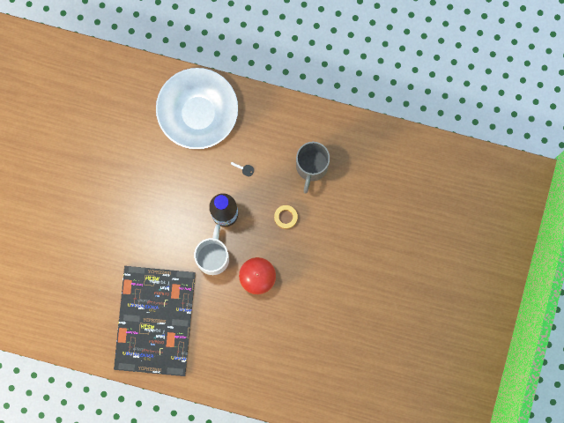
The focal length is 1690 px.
Input: What's the range from the camera to the bowl at x=196, y=108? Use meters. Round it. Return JSON.
Output: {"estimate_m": 3.8}
Input: What's the camera's distance to the book at x=154, y=321? Use meters. Round it. Return JSON.
Output: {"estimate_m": 3.8}
Input: Is the bottle at x=224, y=210 in excess of 2 m from the lens? Return JSON.
Output: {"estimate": true}
Input: Work out how far the surface at x=408, y=244 is from the camera's viewpoint. Use meters. Round it. Return JSON.
Output: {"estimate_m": 3.8}
Input: So how far away from us is the surface at x=135, y=350 in this picture? Use meters. Round it. Return JSON.
Output: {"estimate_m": 3.8}
Input: How far off is the surface at x=144, y=115 from whoever took this picture? Use meters. Round it. Return JSON.
Output: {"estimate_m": 3.8}
Input: Compute the depth of the surface at x=210, y=112 in camera coordinates. Use meters. Round it. Return JSON.
Output: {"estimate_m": 3.8}
